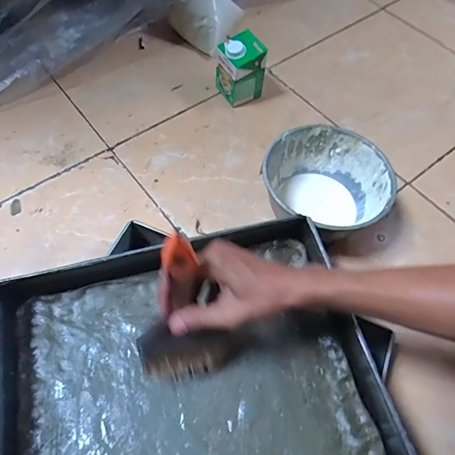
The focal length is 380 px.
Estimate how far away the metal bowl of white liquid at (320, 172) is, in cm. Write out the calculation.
Edge pixels: (263, 180), (397, 180)
True size ≈ 21.7 cm
Size in pixels = 397 − 263 = 134 px
Depth = focal length × true size / size in pixels = 380 × 21.7 / 134 = 61.5 cm
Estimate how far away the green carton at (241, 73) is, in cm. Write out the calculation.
Edge pixels: (243, 30), (239, 106)
True size ≈ 15.4 cm
Size in pixels = √((243 − 239)² + (106 − 30)²) = 76 px
Depth = focal length × true size / size in pixels = 380 × 15.4 / 76 = 77.0 cm
